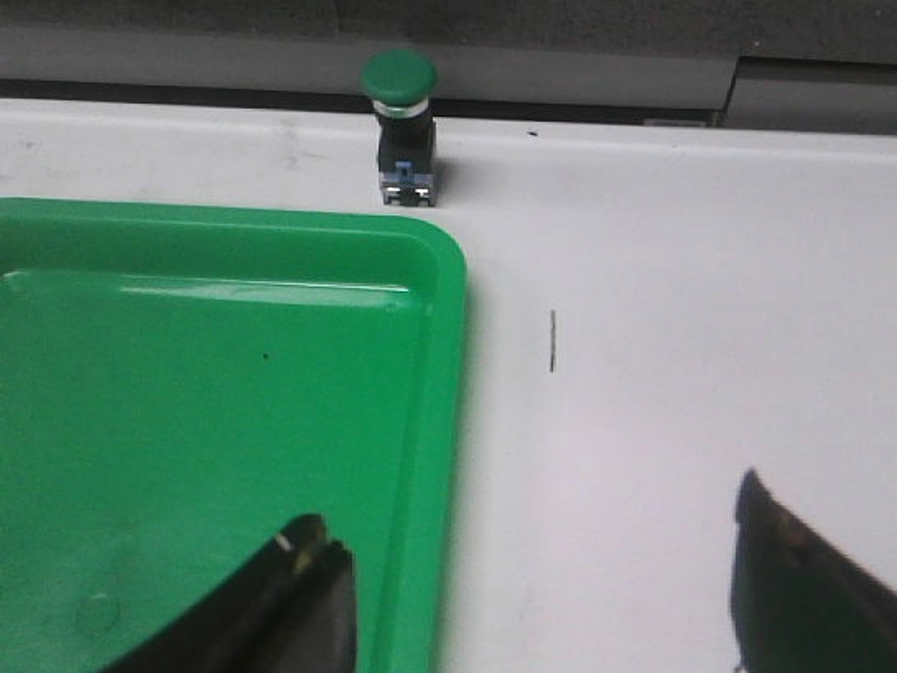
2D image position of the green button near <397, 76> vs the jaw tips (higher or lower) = higher
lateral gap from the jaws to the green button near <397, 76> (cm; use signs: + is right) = -6.6
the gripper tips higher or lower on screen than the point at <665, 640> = higher
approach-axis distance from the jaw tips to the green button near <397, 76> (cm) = 32.0
